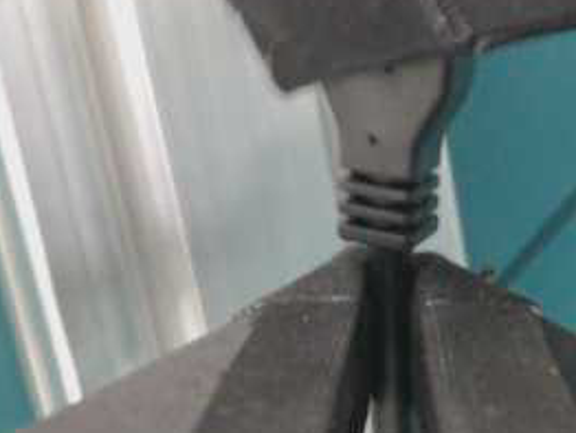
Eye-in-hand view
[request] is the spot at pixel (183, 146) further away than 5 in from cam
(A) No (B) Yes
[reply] B
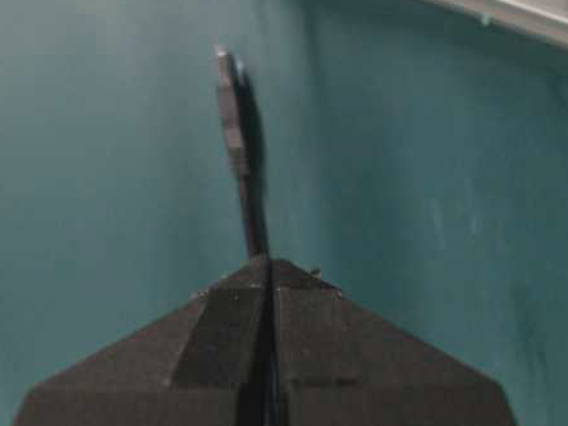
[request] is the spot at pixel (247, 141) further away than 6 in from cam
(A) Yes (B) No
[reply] A
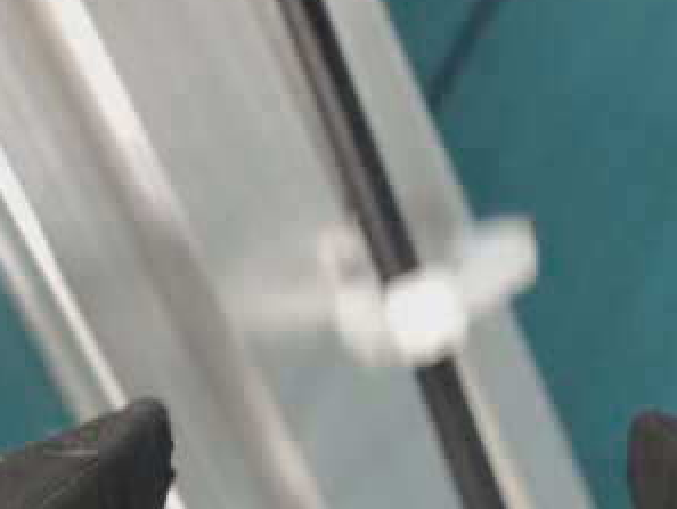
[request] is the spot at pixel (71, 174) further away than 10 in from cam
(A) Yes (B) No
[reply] B
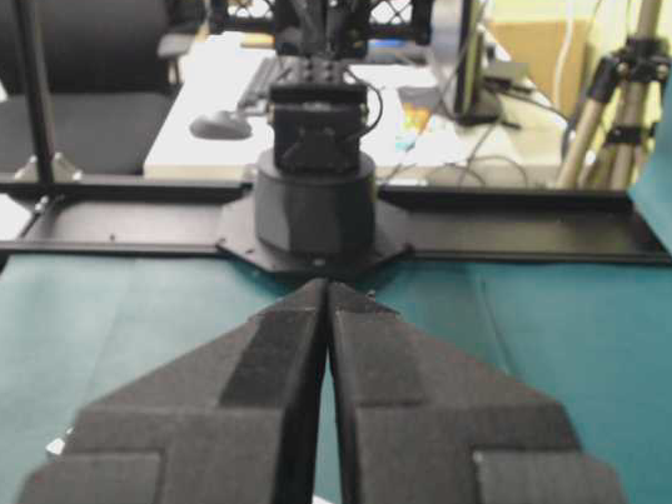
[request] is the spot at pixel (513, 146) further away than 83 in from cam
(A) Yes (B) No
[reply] B
